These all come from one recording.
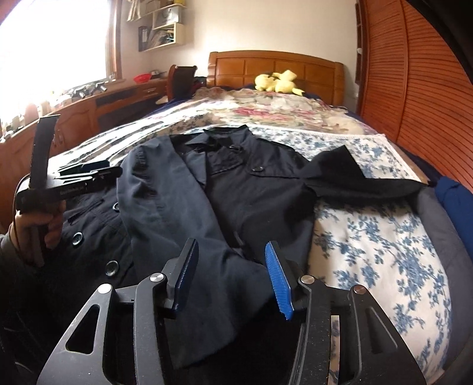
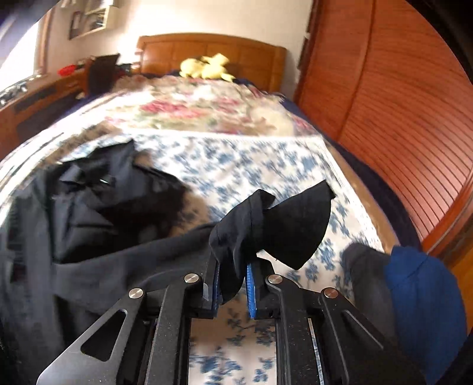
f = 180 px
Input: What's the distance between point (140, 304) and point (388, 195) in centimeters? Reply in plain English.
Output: Roughly 55.7 centimetres in a straight line.
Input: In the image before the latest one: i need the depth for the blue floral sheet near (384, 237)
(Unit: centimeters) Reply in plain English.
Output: It's 22.3 centimetres away.
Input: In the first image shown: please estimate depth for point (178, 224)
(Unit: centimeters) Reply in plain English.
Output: It's roughly 24.4 centimetres from the lens.
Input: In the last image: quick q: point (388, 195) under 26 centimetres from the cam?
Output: no
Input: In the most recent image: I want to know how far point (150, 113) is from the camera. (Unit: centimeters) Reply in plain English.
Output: 69.2 centimetres, roughly.
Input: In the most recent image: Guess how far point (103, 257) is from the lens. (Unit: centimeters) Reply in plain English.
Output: Approximately 15.9 centimetres.
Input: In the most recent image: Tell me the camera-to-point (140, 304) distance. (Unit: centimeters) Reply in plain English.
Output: 5.5 centimetres.
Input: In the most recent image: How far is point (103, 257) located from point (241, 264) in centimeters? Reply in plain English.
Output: I'd say 16.6 centimetres.
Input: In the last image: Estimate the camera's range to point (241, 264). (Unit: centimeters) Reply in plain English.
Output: Roughly 8.9 centimetres from the viewpoint.
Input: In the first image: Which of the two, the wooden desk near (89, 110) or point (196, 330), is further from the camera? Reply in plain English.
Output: The wooden desk near (89, 110) is further.
